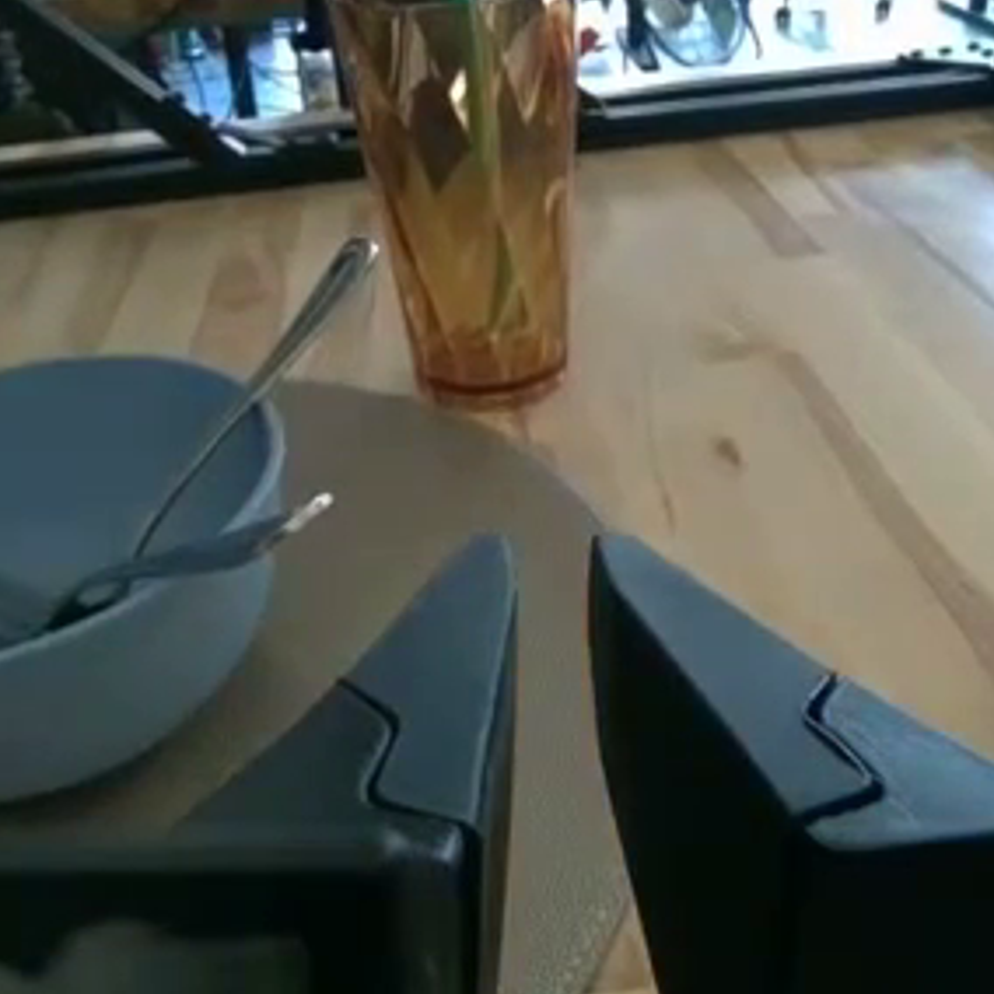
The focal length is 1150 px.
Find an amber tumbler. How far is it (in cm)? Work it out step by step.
Pixel: (474, 187)
Edges: (453, 0), (497, 404)
Size in pixels = sqrt((497 - 453)^2 + (404 - 0)^2) = 406 px
Actual size ≈ 15.2 cm
Distance = focal length * actual size / size in pixels = 1150 * 15.2 / 406 = 43.1 cm
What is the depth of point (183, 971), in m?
0.034
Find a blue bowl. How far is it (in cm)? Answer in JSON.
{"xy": [5, 474], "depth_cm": 35.5}
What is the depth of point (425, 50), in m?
0.378
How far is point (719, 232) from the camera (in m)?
0.591
